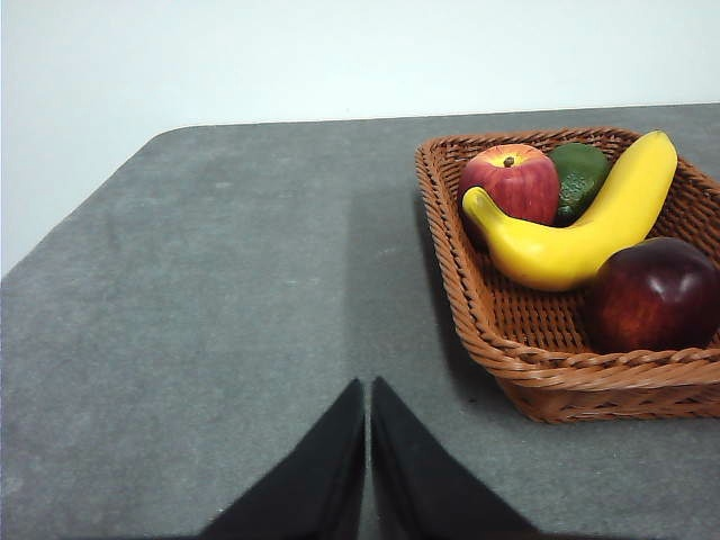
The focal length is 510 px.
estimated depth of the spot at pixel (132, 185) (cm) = 53.4
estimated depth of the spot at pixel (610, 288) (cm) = 26.5
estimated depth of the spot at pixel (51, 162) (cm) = 70.9
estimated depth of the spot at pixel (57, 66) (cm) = 64.3
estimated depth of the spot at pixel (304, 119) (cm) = 69.0
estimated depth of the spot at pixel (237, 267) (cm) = 38.8
